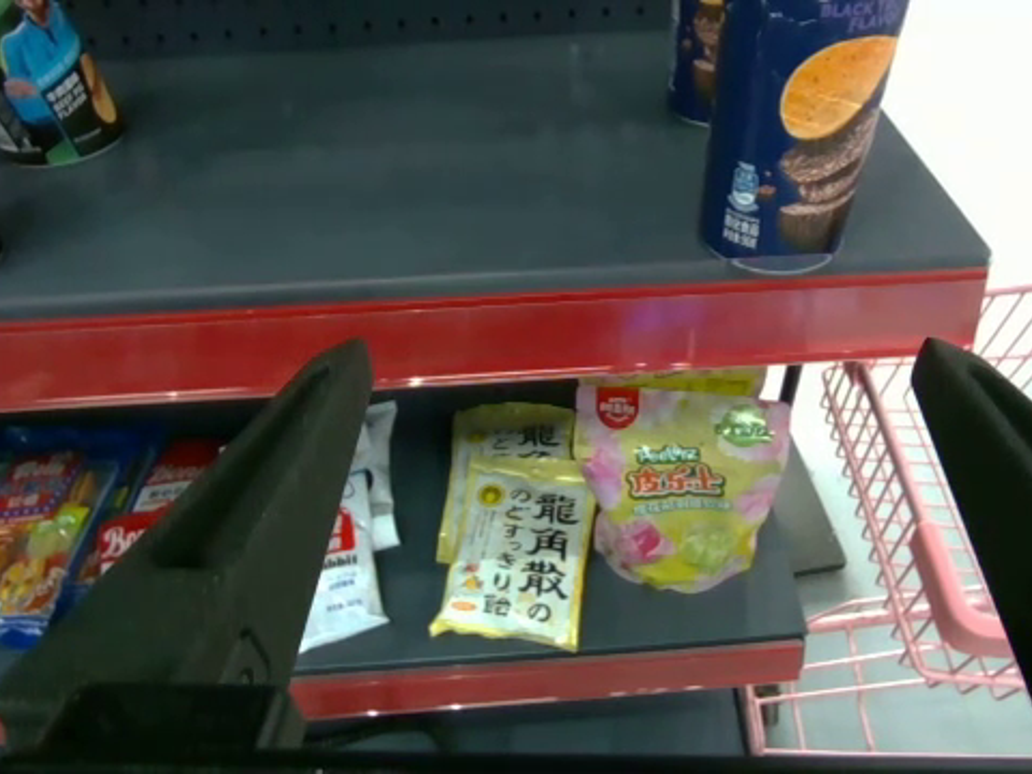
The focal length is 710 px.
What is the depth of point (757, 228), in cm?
29.3
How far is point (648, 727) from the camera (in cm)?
86.1
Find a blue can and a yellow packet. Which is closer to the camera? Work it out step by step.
Blue can: pixel (809, 50), depth: about 24.0 cm
Yellow packet: pixel (512, 592), depth: about 64.1 cm
Depths: 24.0 < 64.1
Closer to the camera: blue can
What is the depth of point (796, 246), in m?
0.297
